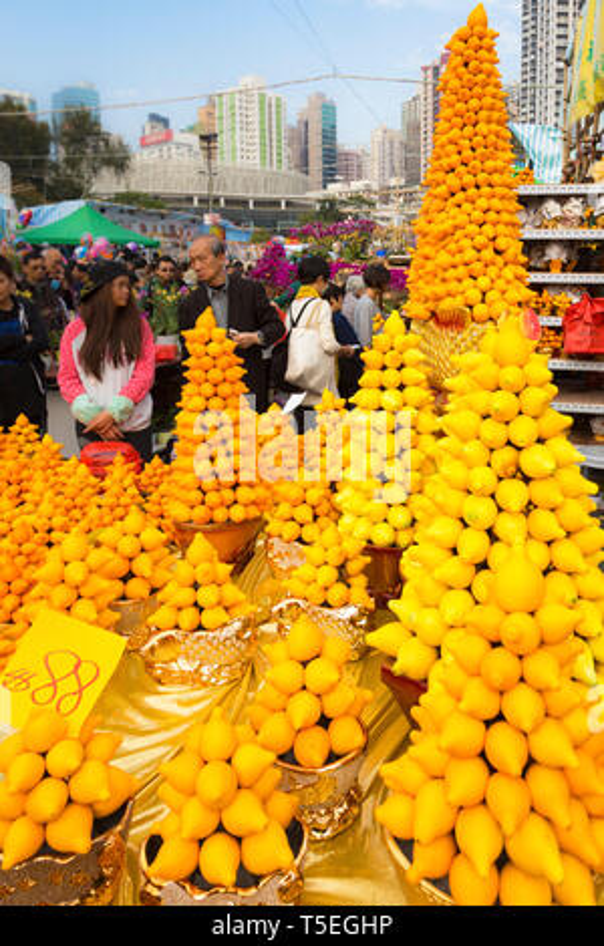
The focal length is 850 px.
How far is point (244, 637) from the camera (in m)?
2.39
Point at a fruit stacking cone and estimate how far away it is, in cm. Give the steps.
Location: (387, 441)
Edges: (375, 544), (401, 319)
Span in pixels = √((401 - 375)² + (544 - 319)²) = 226 px
Real span ≈ 68.2 cm
Distance from the camera = focal length × real span / span in pixels = 850 × 68.2 / 226 = 256.5 cm
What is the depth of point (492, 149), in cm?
342.9
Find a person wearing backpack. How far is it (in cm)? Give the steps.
Location: (313, 339)
Edges: (303, 427), (313, 256)
Span in pixels = √((313 - 303)² + (427 - 256)²) = 171 px
Real span ≈ 96.2 cm
Distance from the camera = focal length × real span / span in pixels = 850 × 96.2 / 171 = 478.2 cm
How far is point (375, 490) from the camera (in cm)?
251.3
